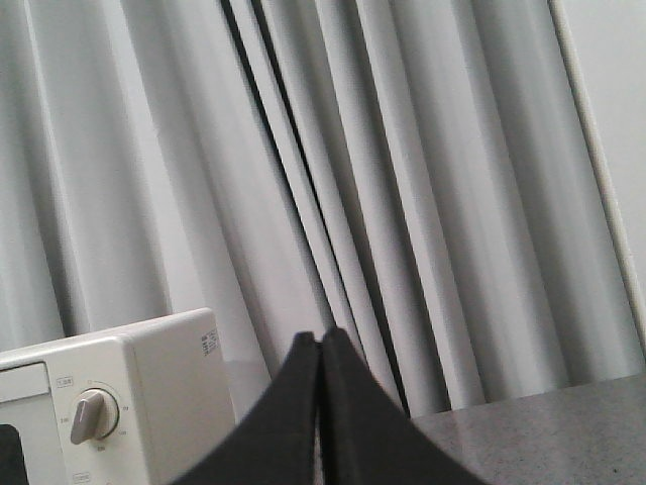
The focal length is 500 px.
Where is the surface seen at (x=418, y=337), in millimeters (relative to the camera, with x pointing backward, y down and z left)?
(-707, 152, -140)

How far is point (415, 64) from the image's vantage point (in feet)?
2.47

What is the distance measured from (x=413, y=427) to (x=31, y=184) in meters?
0.85

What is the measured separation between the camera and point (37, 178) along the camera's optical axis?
2.584 ft

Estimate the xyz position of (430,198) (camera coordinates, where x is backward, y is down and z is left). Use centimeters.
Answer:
(-72.2, -4.7, -16.0)

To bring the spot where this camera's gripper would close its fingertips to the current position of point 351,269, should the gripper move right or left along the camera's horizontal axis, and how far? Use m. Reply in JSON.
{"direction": "right", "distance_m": 0.043}

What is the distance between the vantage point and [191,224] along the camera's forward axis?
2.367ft

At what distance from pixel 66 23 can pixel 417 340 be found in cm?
71.7

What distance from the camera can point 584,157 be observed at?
2.319ft

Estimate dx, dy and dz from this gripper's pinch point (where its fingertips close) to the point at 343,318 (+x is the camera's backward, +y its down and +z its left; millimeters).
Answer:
(-605, 96, -31)

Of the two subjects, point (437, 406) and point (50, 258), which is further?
point (50, 258)

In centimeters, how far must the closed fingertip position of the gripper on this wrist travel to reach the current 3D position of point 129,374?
29.5

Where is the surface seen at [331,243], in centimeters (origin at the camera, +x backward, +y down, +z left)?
(-74.5, 1.9, -1.7)

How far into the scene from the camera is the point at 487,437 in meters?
0.55

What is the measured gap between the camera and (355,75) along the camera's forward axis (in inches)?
29.72

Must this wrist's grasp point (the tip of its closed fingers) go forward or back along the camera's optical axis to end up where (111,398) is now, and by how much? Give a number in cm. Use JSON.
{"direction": "forward", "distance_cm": 24.5}

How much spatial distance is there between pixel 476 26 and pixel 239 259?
19.59 inches

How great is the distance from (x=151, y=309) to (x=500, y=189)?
0.54 metres

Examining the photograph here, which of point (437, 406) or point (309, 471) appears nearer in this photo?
point (309, 471)

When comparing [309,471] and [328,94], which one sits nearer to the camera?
[309,471]

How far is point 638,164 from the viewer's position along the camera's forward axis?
699 millimetres

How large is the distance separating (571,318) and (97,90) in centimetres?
78.2

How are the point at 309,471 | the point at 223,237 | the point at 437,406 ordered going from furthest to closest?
the point at 223,237 > the point at 437,406 > the point at 309,471

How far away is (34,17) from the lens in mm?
754

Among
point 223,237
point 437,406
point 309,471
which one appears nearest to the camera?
point 309,471

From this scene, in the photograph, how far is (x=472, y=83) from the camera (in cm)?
70.9

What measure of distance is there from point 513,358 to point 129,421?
53.4cm
